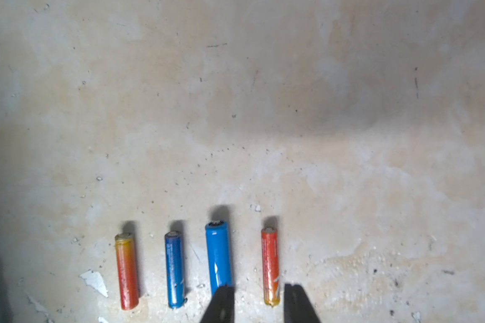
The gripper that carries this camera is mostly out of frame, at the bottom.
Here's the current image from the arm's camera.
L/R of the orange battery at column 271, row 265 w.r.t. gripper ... Right
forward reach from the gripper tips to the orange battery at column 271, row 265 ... 5.9 cm
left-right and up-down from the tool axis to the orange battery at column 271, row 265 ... 1.5 cm right, 5.0 cm down
